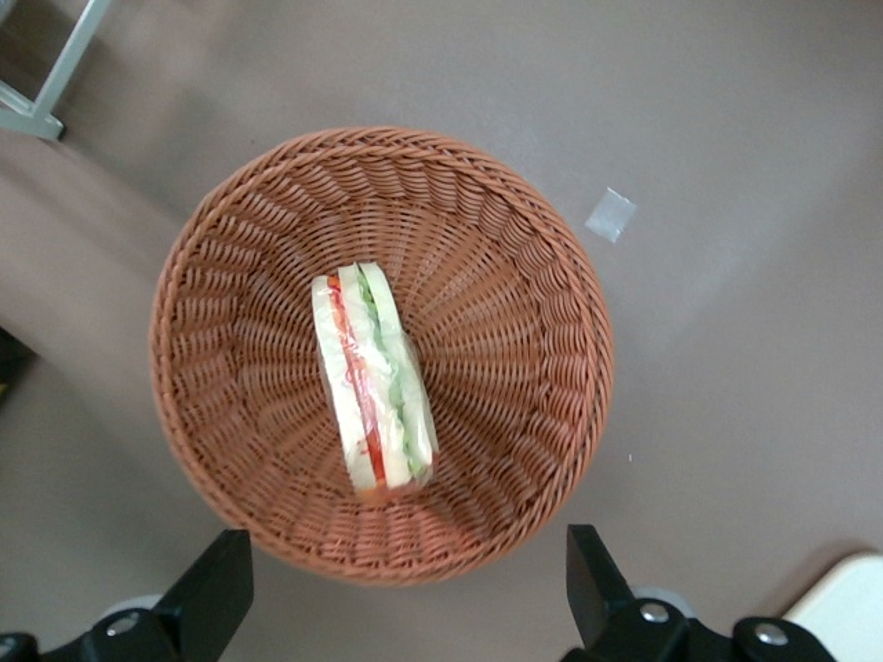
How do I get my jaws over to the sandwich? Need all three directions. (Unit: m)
left: 0.03, up: 0.00 and forward: 0.13
